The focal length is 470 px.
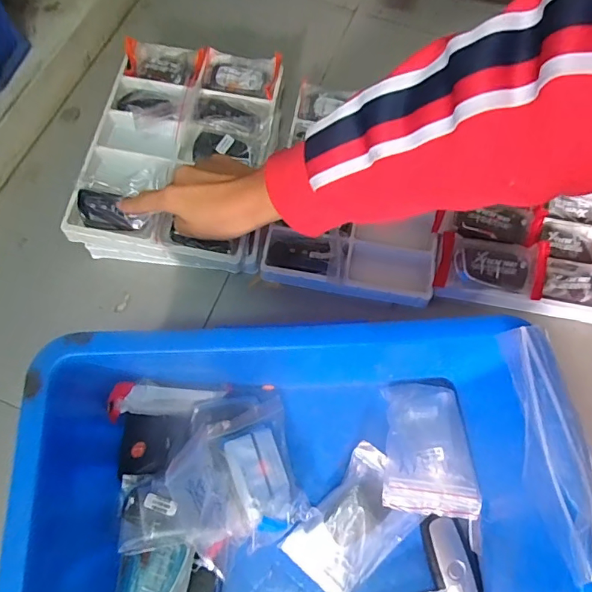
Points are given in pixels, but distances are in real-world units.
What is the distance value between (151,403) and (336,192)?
0.23 m

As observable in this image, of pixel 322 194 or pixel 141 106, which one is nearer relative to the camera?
pixel 322 194

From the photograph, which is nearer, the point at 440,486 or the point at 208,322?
the point at 440,486

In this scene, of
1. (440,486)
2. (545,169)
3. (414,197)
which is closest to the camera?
(545,169)

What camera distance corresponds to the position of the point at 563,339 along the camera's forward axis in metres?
0.47

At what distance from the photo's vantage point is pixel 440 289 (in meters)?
0.47

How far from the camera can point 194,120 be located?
1.574 ft

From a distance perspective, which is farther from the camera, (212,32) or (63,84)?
(212,32)

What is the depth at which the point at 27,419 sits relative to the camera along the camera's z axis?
11.15 inches

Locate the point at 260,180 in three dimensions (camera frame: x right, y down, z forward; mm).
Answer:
(-27, -86, 352)

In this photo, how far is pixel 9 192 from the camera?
0.51 metres

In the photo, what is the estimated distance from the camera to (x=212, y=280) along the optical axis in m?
0.48

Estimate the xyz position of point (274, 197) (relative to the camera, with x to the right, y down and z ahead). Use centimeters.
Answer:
(-1.6, -7.0, 33.2)

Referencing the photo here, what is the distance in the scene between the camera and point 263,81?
1.611 feet

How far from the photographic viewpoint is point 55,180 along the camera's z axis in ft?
1.78

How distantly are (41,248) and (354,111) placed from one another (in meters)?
0.38

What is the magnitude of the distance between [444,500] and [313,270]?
0.23 m

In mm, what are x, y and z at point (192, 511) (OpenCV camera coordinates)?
(-80, 166, 362)

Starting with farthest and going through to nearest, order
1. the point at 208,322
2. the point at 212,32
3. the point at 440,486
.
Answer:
the point at 212,32
the point at 208,322
the point at 440,486

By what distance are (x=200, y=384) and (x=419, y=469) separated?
196mm

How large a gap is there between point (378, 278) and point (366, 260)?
2.3 cm

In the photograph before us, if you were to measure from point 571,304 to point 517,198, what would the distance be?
260 millimetres

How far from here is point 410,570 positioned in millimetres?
385
